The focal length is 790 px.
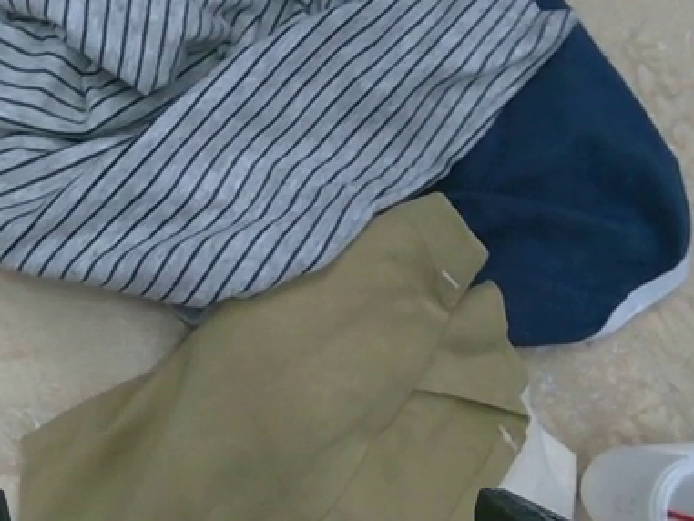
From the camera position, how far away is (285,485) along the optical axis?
245mm

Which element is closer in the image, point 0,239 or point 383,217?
point 0,239

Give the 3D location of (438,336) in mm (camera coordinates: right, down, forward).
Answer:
(27, 23, 249)

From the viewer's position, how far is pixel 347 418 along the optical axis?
24.4 cm

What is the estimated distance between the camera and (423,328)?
247 mm

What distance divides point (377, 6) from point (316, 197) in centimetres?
7.6

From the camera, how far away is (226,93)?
248 millimetres

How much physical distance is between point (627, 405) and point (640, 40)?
149 mm

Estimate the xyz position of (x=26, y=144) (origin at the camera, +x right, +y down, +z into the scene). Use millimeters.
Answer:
(-99, -36, 235)

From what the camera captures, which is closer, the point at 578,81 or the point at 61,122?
the point at 61,122

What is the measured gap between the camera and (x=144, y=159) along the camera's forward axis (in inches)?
9.05

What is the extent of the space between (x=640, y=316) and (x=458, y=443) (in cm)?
11.2

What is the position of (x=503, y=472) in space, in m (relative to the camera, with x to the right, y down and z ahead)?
(0.050, 0.070, 0.263)

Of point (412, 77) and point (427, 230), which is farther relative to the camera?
point (412, 77)

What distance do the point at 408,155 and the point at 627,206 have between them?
90mm

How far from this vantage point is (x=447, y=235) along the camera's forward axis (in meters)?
0.245

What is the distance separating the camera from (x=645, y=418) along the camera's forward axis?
32.5cm

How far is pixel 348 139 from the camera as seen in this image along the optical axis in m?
0.276

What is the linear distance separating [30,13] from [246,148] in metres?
0.078

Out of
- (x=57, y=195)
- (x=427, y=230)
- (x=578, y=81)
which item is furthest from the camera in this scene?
(x=578, y=81)

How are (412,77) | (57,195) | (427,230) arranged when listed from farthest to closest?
(412,77), (427,230), (57,195)

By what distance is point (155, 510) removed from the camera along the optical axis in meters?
0.231
